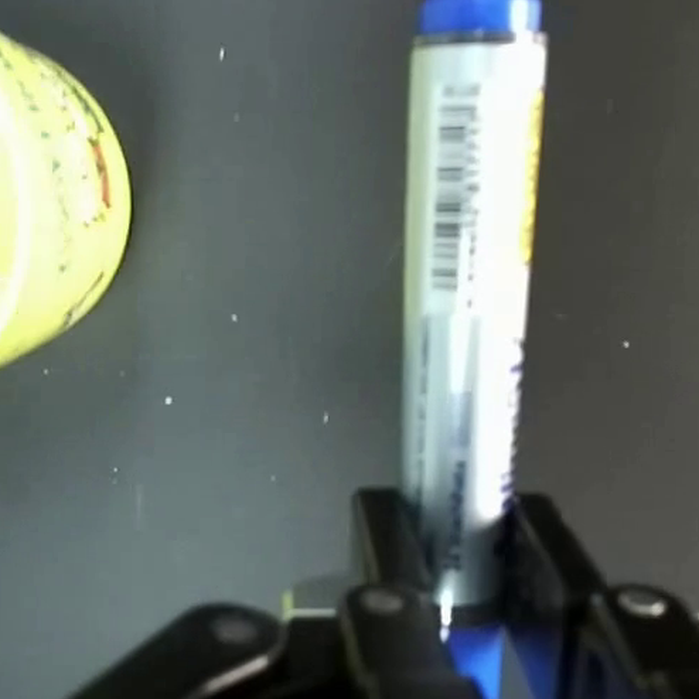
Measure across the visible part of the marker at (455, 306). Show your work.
Actual span: about 1.7 cm
Edge pixels: (405, 303), (525, 312)
Span in the image = sqrt((525 - 405)^2 + (312 - 303)^2) = 120 px
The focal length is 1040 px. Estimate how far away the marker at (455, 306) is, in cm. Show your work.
Distance from the camera = focal length * actual span / span in the image = 1040 * 1.7 / 120 = 14.7 cm
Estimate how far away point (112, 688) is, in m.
0.109
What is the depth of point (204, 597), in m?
0.313
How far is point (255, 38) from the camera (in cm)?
27.3
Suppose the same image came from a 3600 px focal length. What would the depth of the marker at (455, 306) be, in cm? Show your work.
Distance from the camera = focal length * actual span / span in the image = 3600 * 1.7 / 120 = 51.0 cm
